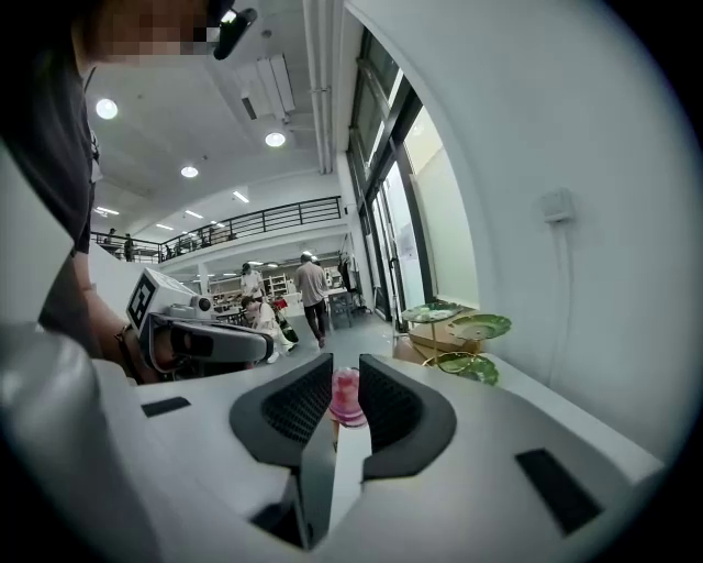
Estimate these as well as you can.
Between the spot at column 223, row 252 and the spot at column 325, row 141, the object deeper in the scene is the spot at column 223, row 252.
Looking at the spot at column 290, row 348 and the spot at column 490, row 338, the one further back is the spot at column 290, row 348.
The spot at column 201, row 273 lies at roughly 4.56 m from the camera.
